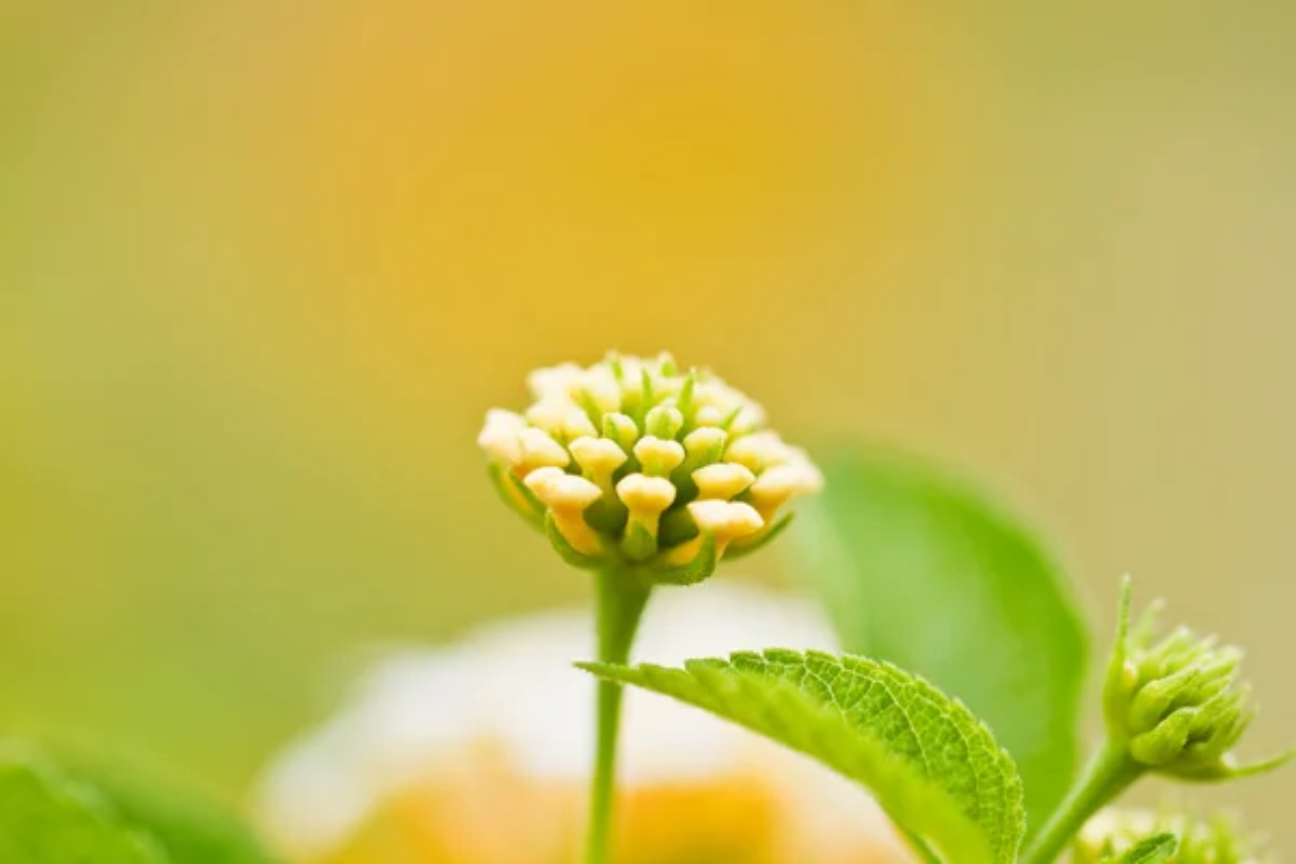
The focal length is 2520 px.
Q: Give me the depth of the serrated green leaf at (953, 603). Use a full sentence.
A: From where the picture was taken, the serrated green leaf at (953, 603) is about 5.7 inches away.
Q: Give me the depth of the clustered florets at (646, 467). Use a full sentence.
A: From where the picture was taken, the clustered florets at (646, 467) is about 4.6 inches away.
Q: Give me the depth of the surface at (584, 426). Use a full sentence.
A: From where the picture was taken, the surface at (584, 426) is about 4.7 inches away.
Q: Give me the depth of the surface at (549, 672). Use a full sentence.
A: From where the picture was taken, the surface at (549, 672) is about 7.1 inches away.
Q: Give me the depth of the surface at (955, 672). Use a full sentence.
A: From where the picture was taken, the surface at (955, 672) is about 5.5 inches away.
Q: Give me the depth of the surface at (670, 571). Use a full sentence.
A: From where the picture was taken, the surface at (670, 571) is about 4.6 inches away.
